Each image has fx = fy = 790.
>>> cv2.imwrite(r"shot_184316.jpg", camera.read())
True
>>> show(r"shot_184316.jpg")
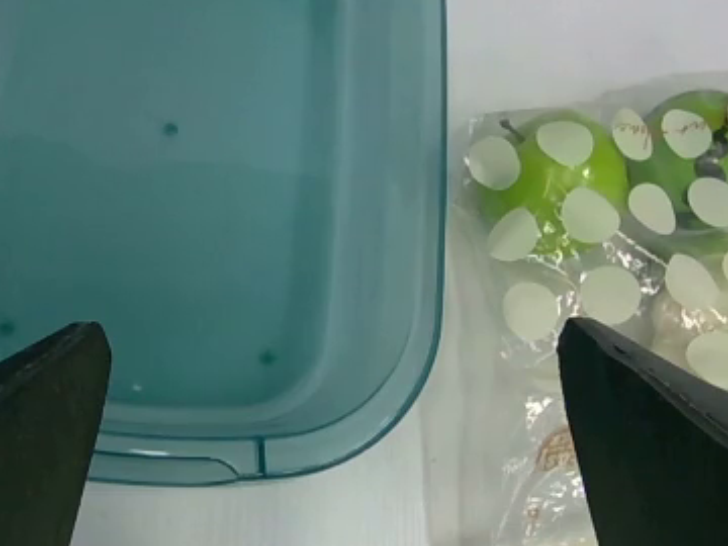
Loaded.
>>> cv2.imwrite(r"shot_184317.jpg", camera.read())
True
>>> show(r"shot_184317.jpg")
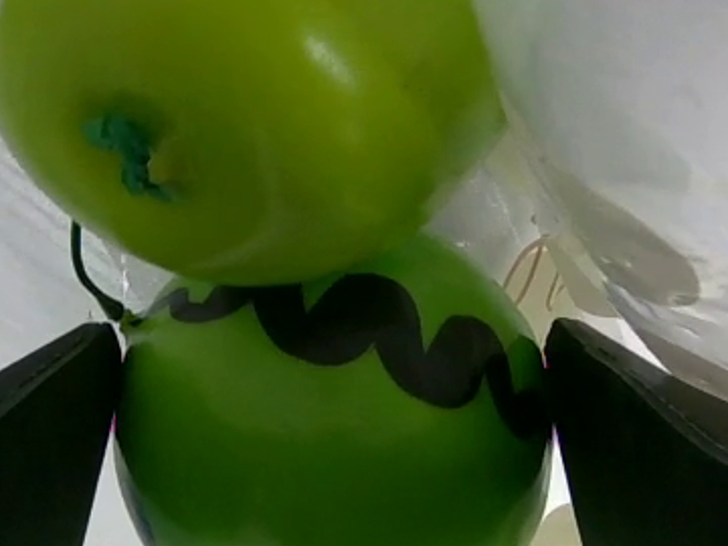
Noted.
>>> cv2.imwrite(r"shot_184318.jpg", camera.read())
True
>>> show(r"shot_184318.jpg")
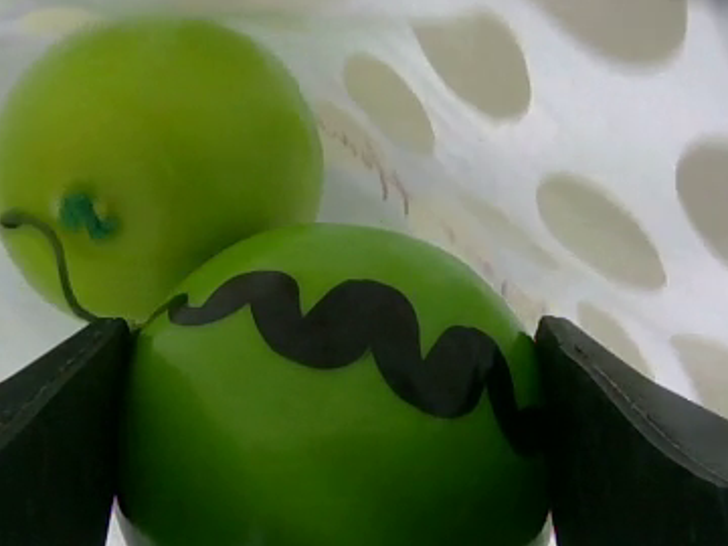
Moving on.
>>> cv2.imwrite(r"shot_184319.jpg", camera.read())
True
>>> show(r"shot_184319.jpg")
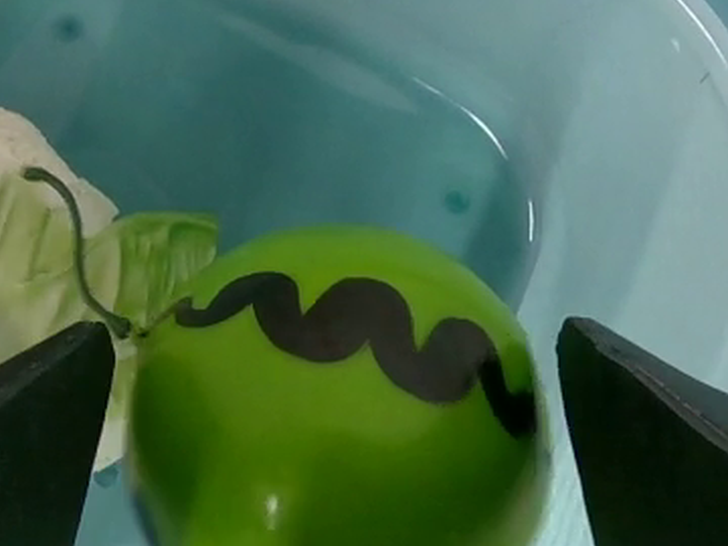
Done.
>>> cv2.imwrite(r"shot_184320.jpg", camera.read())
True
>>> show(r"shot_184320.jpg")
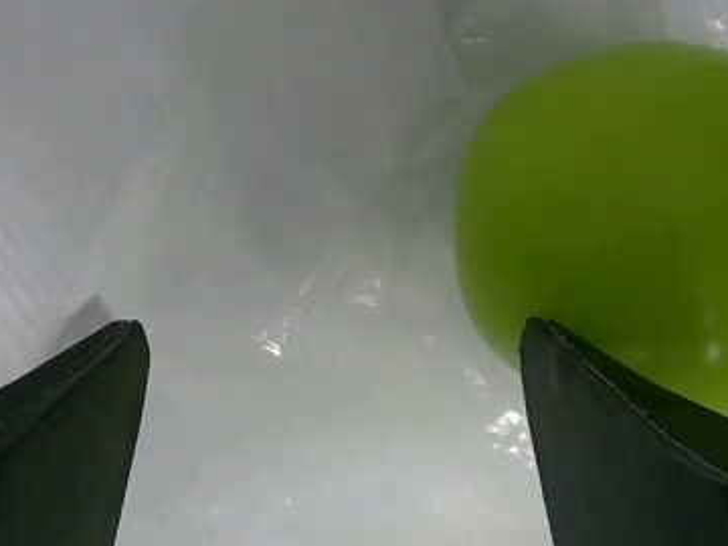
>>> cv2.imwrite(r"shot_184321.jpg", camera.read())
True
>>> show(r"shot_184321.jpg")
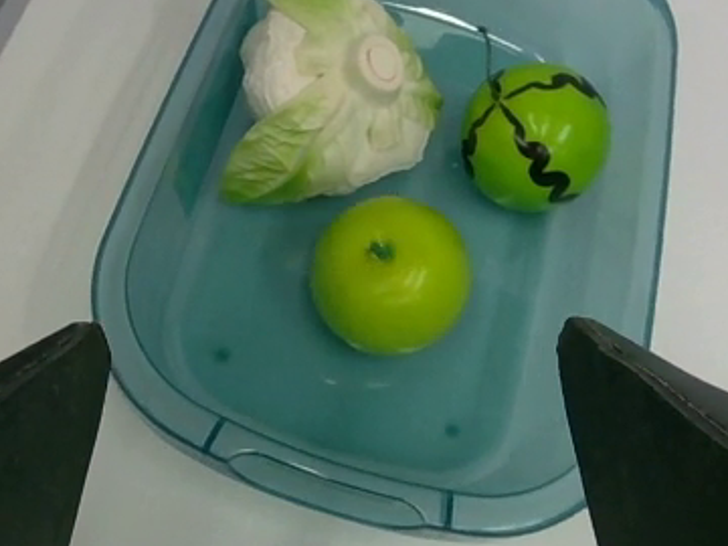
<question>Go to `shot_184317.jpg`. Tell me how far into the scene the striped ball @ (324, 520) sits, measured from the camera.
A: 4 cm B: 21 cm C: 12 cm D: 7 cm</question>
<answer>C: 12 cm</answer>
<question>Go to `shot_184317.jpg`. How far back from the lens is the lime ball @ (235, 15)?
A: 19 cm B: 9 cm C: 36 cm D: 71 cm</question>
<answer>B: 9 cm</answer>
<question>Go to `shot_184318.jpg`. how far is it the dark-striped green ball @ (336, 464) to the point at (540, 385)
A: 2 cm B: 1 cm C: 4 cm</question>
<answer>C: 4 cm</answer>
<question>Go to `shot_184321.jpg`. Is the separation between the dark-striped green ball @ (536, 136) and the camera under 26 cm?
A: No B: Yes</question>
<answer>A: No</answer>
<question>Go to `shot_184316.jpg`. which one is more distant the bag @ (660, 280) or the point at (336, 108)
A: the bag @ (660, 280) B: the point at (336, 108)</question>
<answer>B: the point at (336, 108)</answer>
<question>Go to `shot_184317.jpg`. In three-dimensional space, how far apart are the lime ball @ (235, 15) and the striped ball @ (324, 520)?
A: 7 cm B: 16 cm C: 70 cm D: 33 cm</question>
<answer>A: 7 cm</answer>
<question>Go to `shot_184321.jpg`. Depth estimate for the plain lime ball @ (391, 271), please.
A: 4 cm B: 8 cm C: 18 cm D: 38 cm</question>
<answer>D: 38 cm</answer>
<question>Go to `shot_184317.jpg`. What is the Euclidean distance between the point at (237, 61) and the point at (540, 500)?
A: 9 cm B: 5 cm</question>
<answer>A: 9 cm</answer>
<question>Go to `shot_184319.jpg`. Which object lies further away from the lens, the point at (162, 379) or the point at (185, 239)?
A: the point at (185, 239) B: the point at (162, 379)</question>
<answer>A: the point at (185, 239)</answer>
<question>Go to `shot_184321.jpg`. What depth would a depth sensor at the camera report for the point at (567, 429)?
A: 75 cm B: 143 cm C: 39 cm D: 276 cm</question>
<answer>C: 39 cm</answer>
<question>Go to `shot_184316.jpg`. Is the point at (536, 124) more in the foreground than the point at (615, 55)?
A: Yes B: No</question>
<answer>A: Yes</answer>
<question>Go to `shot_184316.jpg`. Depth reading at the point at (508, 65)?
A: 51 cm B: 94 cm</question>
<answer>A: 51 cm</answer>
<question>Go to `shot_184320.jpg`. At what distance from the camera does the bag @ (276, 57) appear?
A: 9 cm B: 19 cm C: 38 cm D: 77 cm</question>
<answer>B: 19 cm</answer>
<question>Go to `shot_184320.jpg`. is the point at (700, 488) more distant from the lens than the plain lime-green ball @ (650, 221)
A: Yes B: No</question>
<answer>B: No</answer>
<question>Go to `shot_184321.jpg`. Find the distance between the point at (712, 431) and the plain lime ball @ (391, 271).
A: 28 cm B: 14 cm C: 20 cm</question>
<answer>A: 28 cm</answer>
